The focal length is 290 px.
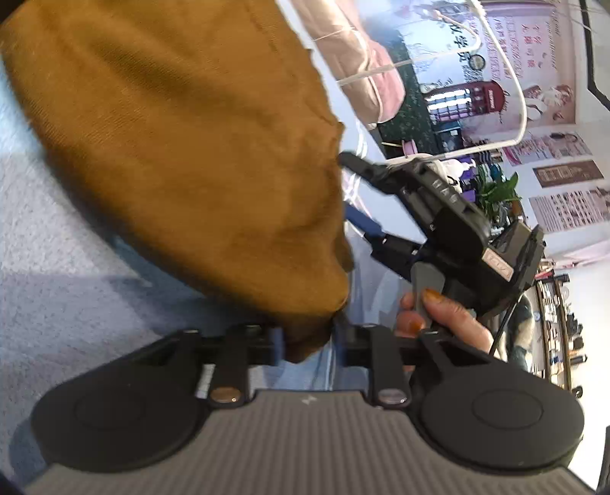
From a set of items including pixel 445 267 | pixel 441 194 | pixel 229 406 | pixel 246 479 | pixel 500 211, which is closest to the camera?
pixel 246 479

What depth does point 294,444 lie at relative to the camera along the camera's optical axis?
4.6 cm

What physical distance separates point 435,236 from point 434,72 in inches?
143.93

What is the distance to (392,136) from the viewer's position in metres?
3.24

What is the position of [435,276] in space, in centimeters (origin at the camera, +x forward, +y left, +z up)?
(20.7, -9.9, -2.3)

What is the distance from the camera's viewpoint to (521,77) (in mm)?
2426

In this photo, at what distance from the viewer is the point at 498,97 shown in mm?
2740

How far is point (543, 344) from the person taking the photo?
1763 mm

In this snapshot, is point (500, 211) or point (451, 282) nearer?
point (451, 282)

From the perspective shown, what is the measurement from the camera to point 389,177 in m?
0.19

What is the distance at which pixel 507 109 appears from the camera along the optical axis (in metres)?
2.85

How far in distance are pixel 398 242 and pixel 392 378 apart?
0.567ft

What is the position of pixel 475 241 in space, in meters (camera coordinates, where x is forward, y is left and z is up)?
(0.165, -0.110, 0.004)

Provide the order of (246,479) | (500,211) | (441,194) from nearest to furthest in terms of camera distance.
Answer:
1. (246,479)
2. (441,194)
3. (500,211)

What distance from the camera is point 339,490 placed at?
35 mm

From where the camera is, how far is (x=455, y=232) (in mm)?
175

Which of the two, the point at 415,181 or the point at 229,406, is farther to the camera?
the point at 415,181

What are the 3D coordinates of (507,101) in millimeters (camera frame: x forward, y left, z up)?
(2761, -2674, 1968)

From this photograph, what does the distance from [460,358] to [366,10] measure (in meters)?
2.76

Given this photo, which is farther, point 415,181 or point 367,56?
point 367,56

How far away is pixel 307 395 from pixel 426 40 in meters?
3.70

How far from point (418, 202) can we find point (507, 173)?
12.122 feet

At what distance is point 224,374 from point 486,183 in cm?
340.0
